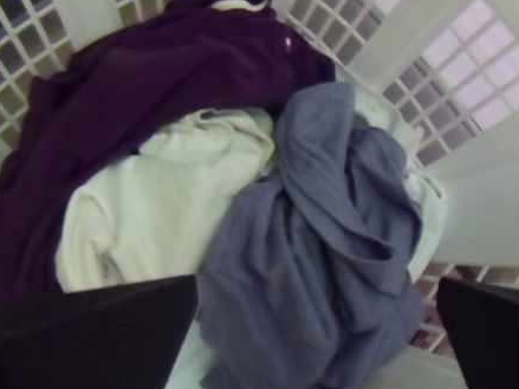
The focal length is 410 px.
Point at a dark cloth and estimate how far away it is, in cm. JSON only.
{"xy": [130, 93], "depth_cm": 25.7}
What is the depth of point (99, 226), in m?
0.230
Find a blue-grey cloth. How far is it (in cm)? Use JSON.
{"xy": [307, 247], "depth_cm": 25.1}
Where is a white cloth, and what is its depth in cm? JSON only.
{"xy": [167, 199], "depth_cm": 25.5}
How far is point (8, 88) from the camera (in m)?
0.254
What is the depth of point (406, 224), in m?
0.280
